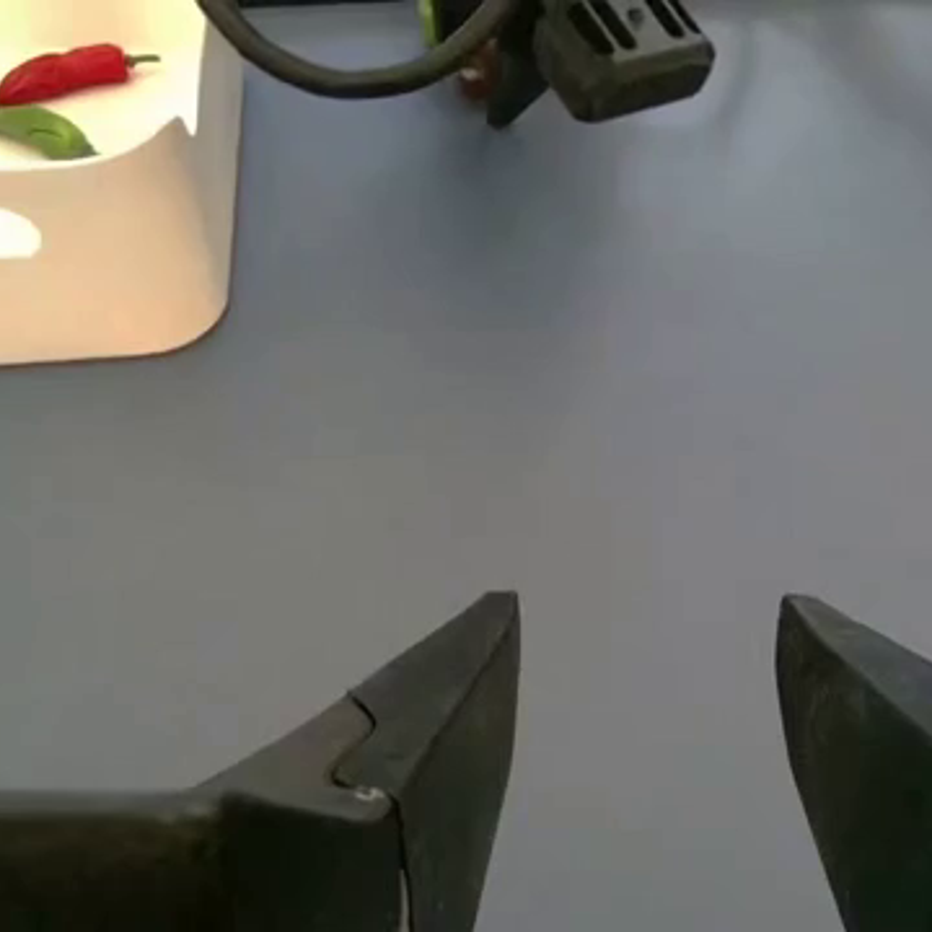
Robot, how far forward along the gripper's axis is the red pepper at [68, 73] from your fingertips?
around 27.0 cm
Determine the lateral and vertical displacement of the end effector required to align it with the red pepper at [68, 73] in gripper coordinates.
21.5 cm left and 9.3 cm up
